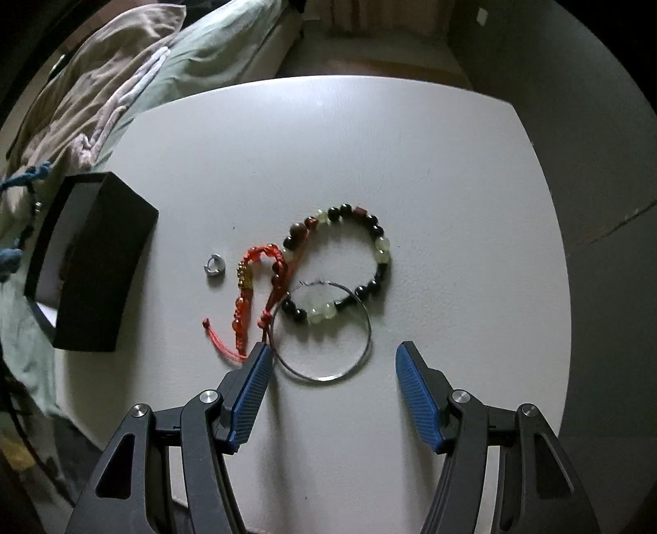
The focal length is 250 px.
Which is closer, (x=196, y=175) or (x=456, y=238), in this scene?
(x=456, y=238)

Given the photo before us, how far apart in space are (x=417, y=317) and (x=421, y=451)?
75 mm

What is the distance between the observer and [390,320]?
0.127 meters

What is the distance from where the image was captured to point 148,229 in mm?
154

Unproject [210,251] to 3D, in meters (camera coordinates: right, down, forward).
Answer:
(-0.076, -0.019, 0.145)

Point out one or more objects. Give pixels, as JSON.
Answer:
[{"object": "dark-and-pale beaded bracelet", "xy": [341, 263]}, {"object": "thin wire hoop", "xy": [325, 331]}]

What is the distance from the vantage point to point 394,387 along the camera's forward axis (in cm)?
11.8

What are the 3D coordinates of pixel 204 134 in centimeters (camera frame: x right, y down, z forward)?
(-11.1, -12.9, 17.3)

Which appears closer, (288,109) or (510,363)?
(510,363)

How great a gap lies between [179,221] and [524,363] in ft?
0.794

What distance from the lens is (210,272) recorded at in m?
0.140

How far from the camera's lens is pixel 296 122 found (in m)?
0.165

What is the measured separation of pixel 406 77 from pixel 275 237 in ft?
3.586

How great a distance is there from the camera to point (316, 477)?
10.8 centimetres

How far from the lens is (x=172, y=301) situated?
5.48 inches

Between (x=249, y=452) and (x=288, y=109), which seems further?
(x=288, y=109)

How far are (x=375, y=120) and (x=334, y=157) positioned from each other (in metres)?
0.050

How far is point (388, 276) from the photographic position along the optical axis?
13.3 cm
